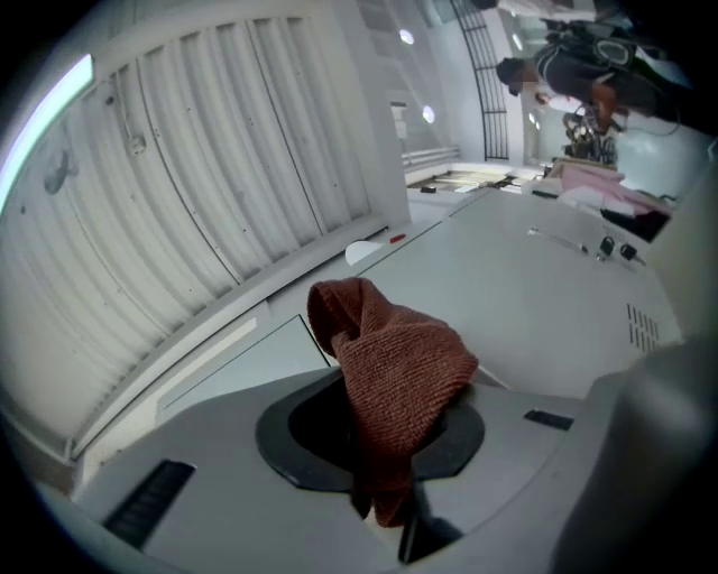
point (x=470, y=230) camera range	24.9 cm
distance to point (x=453, y=145) minus distance to point (x=502, y=225)	369.2 cm
point (x=286, y=324) camera range	19.6 cm
depth of point (x=413, y=259)	22.7 cm
estimated depth of point (x=252, y=253)	102.3 cm
point (x=247, y=195) depth value	85.9 cm
